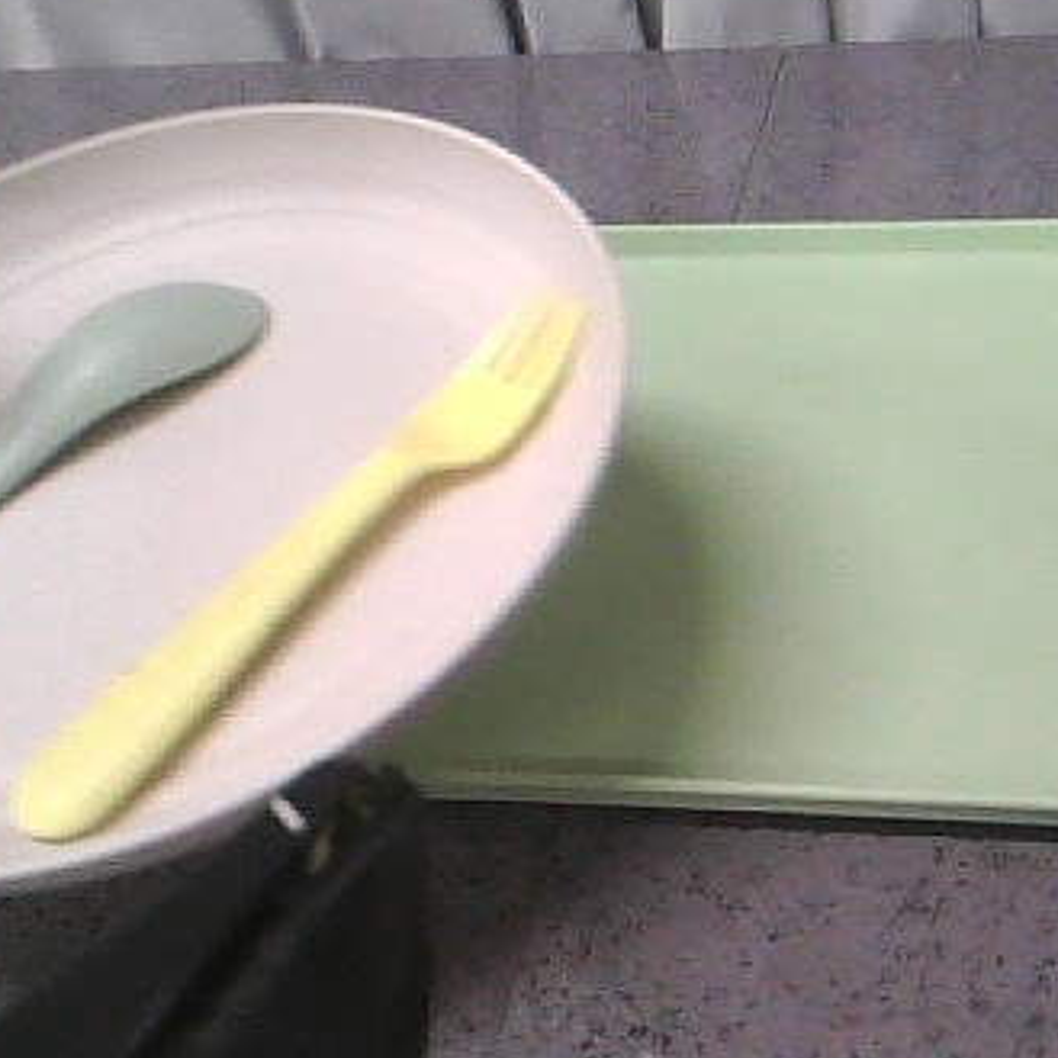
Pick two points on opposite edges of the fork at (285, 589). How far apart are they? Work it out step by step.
Physical span ≈ 16.0 cm
Opposite edges: (24, 832), (580, 315)
Span in the image = √((580 − 24)² + (832 − 315)²) = 759 px
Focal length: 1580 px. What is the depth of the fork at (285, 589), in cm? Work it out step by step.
Distance = focal length × physical span / span in the image = 1580 × 16.0 / 759 = 33.3 cm
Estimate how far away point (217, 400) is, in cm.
39.4
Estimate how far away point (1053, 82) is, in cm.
69.1
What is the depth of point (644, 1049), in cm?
32.0
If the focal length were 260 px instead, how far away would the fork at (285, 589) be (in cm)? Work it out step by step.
Distance = focal length × physical span / span in the image = 260 × 16.0 / 759 = 5.5 cm
